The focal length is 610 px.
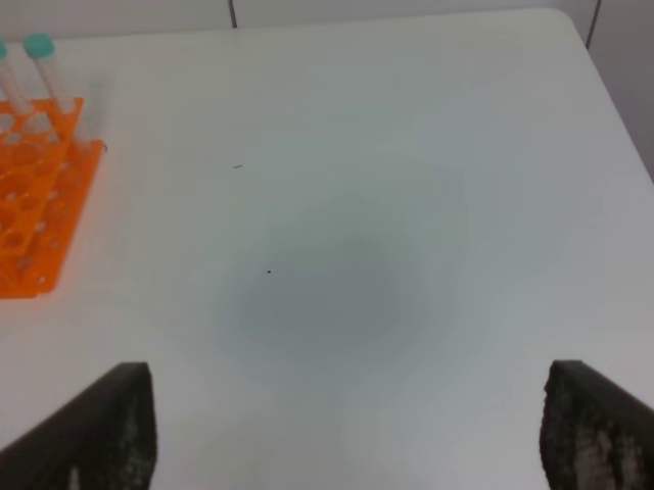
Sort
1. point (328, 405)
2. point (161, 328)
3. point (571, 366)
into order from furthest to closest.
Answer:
point (161, 328), point (328, 405), point (571, 366)

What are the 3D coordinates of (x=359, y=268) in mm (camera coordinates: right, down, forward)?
(25, 14, 442)

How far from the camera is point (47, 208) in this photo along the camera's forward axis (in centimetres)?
45.0

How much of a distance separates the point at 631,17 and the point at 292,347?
0.535 m

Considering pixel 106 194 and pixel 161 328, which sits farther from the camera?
pixel 106 194

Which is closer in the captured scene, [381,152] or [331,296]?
[331,296]

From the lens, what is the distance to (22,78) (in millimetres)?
629

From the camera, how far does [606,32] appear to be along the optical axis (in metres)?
0.676

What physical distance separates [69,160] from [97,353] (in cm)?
16.5

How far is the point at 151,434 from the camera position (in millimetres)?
119

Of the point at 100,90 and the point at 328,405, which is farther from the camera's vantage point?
the point at 100,90

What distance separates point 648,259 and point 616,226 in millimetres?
35

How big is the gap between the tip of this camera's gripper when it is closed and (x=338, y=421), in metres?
0.258

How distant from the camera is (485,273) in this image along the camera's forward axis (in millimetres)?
432

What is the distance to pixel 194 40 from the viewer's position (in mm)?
656

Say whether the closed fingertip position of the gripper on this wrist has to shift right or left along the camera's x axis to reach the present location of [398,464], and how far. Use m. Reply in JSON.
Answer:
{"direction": "right", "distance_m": 0.037}

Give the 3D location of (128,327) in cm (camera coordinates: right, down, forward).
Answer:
(-13.4, 5.3, 42.2)

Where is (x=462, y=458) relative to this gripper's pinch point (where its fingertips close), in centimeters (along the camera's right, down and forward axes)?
(7.3, 8.7, 22.9)

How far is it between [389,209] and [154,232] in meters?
0.183

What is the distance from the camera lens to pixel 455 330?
403mm

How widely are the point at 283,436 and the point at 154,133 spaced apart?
31.8 cm

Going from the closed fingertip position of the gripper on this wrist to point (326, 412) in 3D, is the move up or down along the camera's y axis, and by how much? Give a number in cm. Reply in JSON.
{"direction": "down", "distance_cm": 6.8}

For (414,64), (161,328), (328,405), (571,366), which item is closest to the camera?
(571,366)

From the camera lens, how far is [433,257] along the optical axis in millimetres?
444

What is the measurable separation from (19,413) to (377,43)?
0.465 meters

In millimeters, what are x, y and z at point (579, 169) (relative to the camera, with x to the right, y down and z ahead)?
(202, -63, 492)

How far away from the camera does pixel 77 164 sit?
49.7 cm
